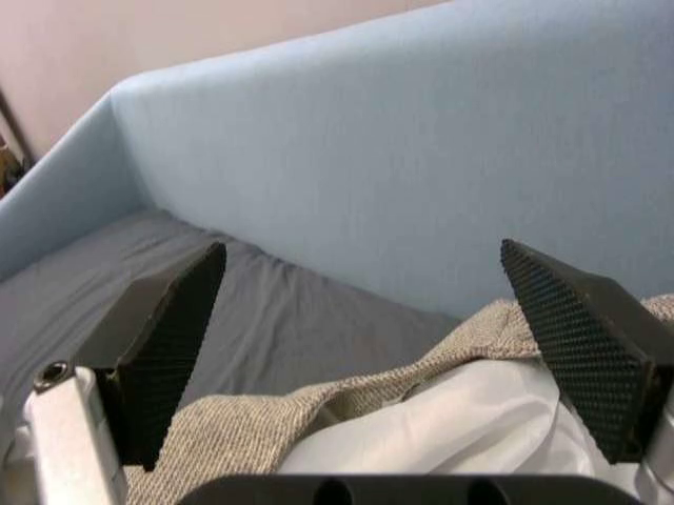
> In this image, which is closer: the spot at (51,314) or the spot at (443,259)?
the spot at (443,259)
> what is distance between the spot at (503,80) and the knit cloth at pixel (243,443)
about 0.437 m
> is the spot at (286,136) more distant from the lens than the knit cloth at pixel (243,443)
yes
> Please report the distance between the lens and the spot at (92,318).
about 0.772 m
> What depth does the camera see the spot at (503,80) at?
about 0.431 m
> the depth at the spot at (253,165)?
about 0.832 m
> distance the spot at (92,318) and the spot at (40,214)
about 0.645 m
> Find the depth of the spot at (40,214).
about 1.168 m
